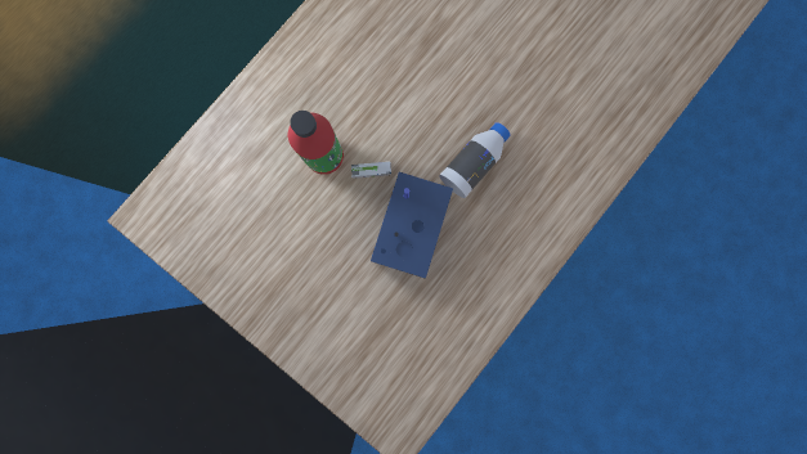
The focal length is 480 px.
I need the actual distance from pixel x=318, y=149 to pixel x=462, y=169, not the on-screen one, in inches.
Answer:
~8 inches
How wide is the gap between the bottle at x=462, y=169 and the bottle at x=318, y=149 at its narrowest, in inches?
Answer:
~6 inches
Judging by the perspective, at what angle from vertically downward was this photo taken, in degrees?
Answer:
~6°
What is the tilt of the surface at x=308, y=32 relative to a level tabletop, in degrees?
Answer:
~0°
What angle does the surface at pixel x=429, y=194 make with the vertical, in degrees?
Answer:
~90°
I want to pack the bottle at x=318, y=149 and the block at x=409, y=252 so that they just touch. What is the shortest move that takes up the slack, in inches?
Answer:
~4 inches
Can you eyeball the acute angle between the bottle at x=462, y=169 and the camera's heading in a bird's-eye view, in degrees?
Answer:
~39°
